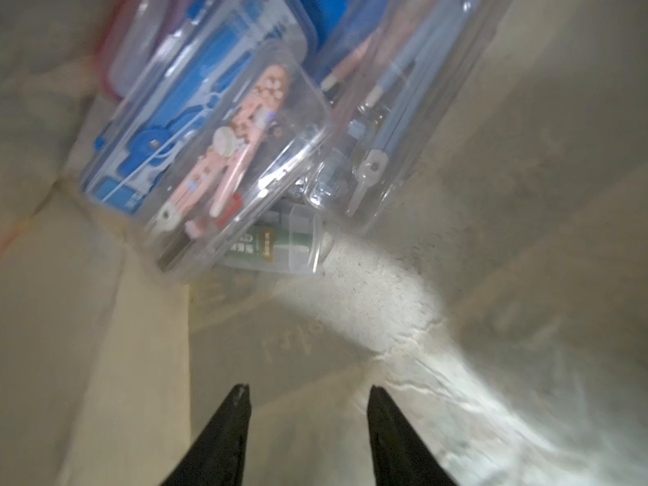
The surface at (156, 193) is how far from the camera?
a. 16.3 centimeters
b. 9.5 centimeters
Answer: a. 16.3 centimeters
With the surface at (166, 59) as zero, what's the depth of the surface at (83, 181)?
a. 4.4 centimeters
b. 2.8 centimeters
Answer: b. 2.8 centimeters
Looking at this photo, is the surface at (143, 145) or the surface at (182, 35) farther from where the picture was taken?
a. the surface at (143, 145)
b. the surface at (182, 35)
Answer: a. the surface at (143, 145)
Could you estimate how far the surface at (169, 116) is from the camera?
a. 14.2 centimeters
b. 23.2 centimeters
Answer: a. 14.2 centimeters
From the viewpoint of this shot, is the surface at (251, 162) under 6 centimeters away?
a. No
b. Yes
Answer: a. No
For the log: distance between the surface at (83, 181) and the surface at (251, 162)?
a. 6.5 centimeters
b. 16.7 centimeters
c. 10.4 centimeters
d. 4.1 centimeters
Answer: c. 10.4 centimeters
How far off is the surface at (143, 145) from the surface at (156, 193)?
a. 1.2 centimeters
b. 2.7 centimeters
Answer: b. 2.7 centimeters
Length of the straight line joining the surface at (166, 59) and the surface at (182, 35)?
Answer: 1.3 centimeters.
